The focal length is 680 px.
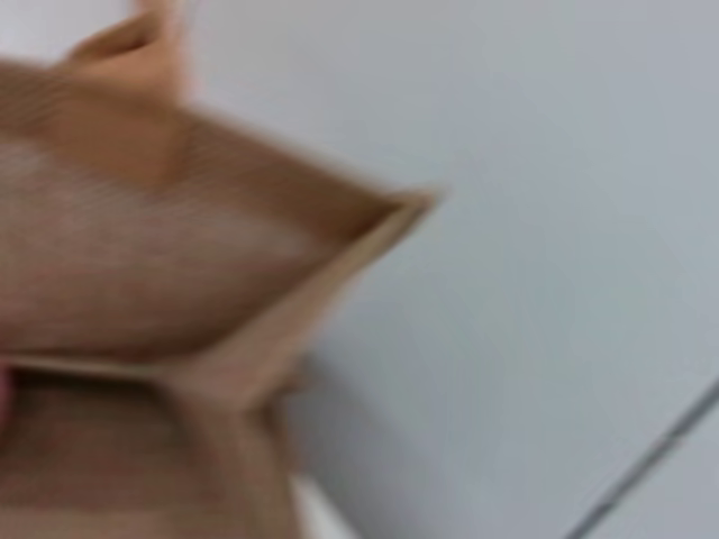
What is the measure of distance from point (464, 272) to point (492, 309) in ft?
0.078

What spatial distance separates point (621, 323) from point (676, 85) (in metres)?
0.102

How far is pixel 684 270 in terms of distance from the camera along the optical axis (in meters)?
0.284

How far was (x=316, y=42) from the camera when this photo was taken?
1.293 ft

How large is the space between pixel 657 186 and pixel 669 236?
0.021 m

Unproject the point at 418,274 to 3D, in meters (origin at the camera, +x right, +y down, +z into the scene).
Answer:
(0.028, 0.002, 0.369)

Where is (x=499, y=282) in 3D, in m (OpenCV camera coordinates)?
(0.066, 0.006, 0.338)

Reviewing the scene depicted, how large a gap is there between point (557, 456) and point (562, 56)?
18.7 centimetres

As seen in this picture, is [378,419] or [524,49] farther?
[378,419]

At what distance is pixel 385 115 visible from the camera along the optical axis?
0.368m

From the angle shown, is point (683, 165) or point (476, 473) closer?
point (683, 165)

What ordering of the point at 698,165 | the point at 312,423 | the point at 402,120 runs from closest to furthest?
the point at 698,165
the point at 402,120
the point at 312,423

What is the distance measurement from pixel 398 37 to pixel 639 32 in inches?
4.88

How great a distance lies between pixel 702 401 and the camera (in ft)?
0.936

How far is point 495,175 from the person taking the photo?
33.1cm

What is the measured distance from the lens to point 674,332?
0.950 feet

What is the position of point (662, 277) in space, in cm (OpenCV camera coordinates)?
(12.5, 0.3, 29.0)

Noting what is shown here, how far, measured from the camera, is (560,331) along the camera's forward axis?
1.056 feet

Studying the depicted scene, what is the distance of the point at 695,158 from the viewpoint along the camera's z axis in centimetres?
27.5

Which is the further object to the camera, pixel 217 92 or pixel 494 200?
pixel 217 92

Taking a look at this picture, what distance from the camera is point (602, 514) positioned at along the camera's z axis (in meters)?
0.320

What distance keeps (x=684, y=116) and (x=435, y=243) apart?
13.2 centimetres

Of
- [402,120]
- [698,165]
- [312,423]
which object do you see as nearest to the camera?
[698,165]
